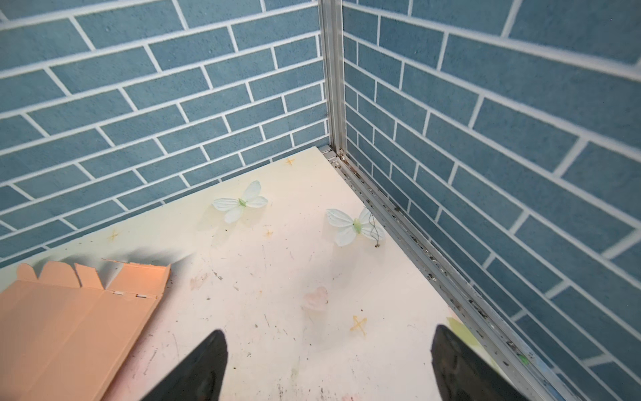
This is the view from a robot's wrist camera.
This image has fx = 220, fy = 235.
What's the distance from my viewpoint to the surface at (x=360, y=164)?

approx. 0.564 m

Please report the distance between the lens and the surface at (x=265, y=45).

approx. 0.408 m

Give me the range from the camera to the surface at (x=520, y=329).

approx. 0.309 m

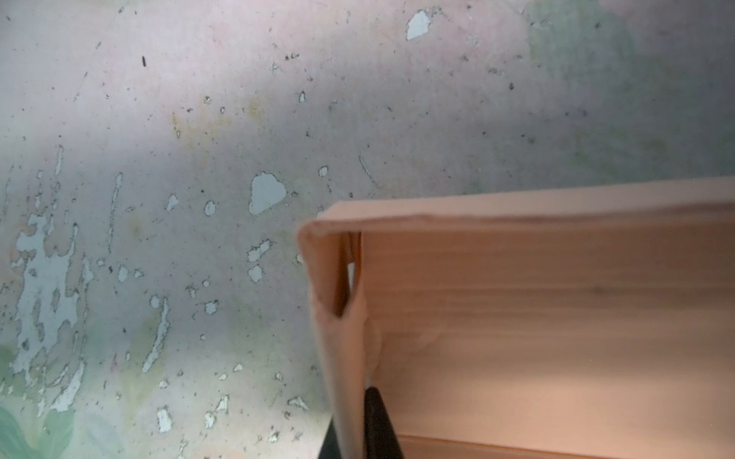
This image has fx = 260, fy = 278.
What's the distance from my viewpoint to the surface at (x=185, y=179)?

approx. 0.138 m

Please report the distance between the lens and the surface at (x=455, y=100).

approx. 0.114 m

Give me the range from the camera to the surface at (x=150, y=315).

approx. 0.141 m

